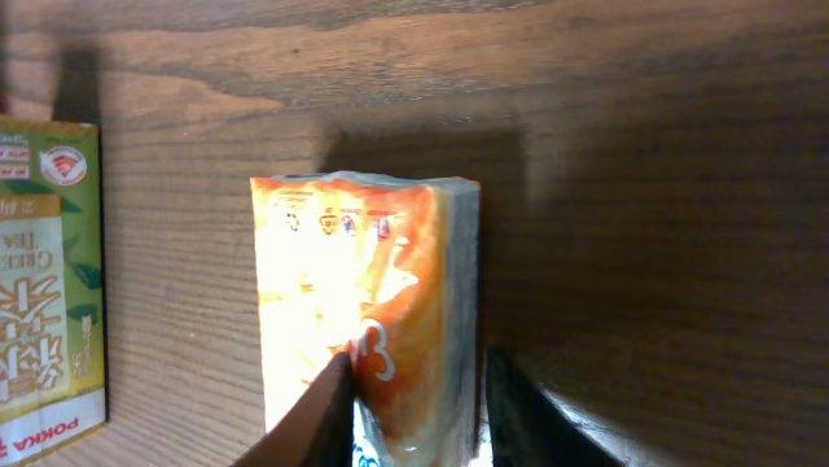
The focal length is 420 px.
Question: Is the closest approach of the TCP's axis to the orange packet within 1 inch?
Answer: no

